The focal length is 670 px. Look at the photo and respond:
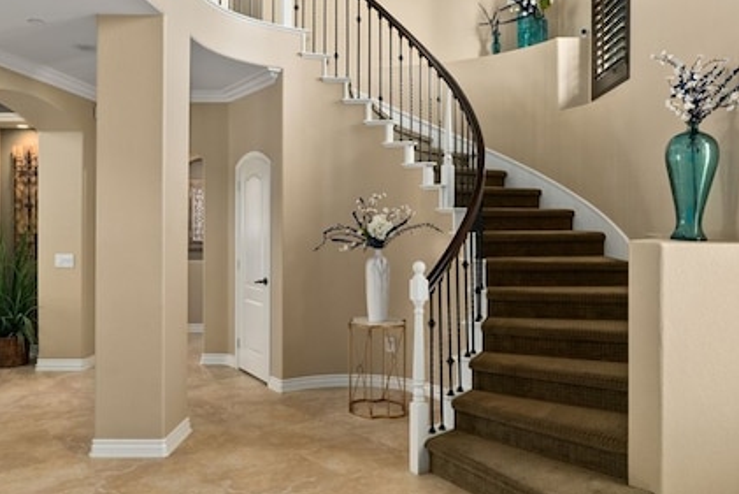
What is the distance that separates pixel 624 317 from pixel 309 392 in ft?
9.37

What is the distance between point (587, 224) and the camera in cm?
533

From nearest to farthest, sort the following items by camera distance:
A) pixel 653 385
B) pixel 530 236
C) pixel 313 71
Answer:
pixel 653 385, pixel 530 236, pixel 313 71

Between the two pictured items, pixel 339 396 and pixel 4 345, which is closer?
pixel 339 396

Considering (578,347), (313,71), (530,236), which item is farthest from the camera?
(313,71)

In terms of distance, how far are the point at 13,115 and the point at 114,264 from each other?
378cm

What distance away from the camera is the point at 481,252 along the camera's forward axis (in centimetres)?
457

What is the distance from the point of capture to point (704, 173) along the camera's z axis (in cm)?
315

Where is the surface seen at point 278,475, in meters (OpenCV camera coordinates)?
(-0.52, 1.31, 4.00)

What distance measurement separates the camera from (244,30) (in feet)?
17.8

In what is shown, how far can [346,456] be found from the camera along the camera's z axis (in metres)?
4.28

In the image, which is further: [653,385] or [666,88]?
[666,88]

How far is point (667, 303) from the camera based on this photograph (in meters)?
3.03

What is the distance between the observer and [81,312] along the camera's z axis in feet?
22.1

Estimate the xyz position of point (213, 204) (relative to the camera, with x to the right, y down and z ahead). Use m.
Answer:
(-1.61, -0.44, 7.00)

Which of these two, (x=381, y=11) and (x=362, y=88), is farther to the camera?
(x=362, y=88)

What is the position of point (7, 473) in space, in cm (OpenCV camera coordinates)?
(-211, 132, 412)

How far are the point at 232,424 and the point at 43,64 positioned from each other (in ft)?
11.0

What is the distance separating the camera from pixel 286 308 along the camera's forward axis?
5.93m

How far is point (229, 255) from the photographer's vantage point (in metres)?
6.98

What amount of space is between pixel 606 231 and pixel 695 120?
2.02m

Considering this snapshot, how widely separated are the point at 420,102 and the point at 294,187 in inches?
57.4

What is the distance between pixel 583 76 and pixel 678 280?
132 inches
